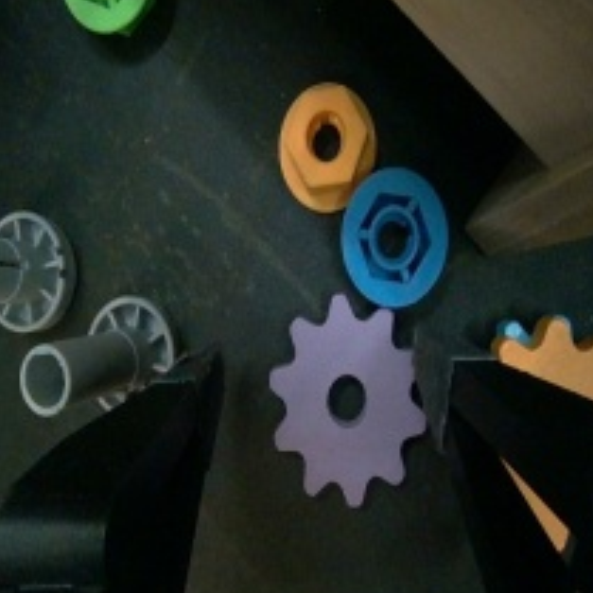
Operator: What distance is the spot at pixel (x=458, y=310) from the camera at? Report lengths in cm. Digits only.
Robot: 15.0
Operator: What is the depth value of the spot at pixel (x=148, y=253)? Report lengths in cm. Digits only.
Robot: 15.7
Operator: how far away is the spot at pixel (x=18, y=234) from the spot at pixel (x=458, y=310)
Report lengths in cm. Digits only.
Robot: 15.0
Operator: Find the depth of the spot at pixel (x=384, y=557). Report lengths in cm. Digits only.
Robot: 15.2
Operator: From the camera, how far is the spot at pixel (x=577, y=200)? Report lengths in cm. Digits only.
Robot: 8.7
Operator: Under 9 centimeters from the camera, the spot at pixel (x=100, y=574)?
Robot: yes
